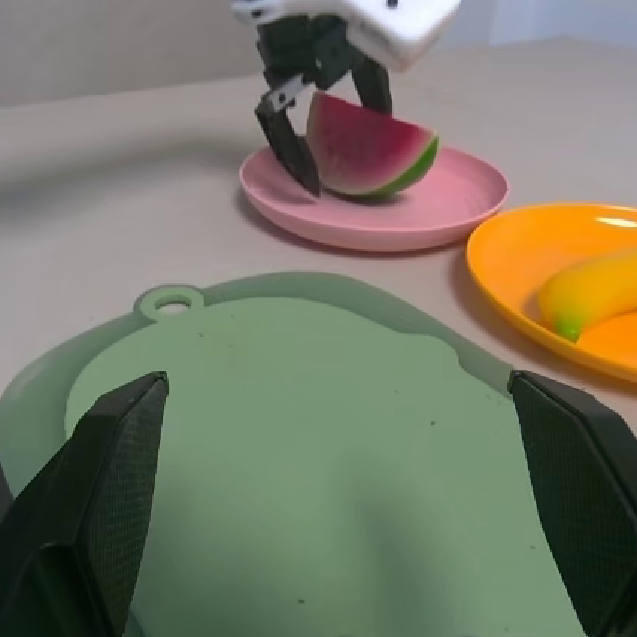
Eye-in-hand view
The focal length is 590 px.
Does the pink plate seen at (463, 193) appear somewhere other than left of the photo's centre? -> Yes
Sweeping across the image from its left edge, which of the banana seen at (604, 287) or the watermelon seen at (373, 155) would the gripper draw level with first? -> The watermelon
To guard the watermelon seen at (373, 155) against a sideways collision with the banana seen at (604, 287), on which side of the watermelon seen at (373, 155) should a bumper go, right or left? -> Right
